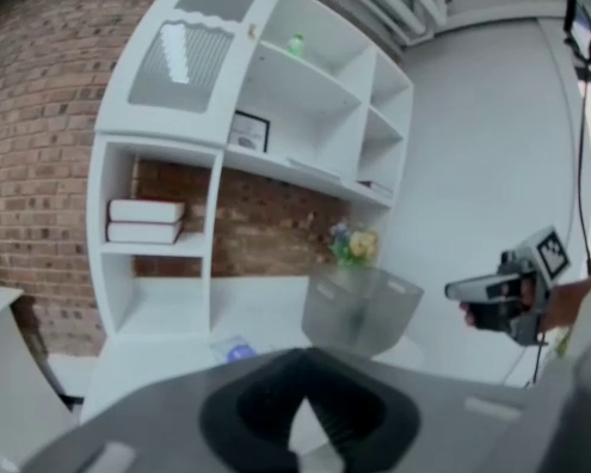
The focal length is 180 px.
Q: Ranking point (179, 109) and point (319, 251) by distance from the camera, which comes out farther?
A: point (319, 251)
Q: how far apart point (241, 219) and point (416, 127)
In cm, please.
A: 121.7 centimeters
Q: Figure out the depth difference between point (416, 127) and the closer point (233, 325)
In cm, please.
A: 44.6 centimeters
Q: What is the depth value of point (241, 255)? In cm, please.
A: 78.3 centimeters
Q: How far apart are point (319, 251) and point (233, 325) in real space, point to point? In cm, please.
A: 61.0 centimeters
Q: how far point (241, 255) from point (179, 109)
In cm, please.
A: 58.9 centimeters
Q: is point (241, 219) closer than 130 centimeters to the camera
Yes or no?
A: yes
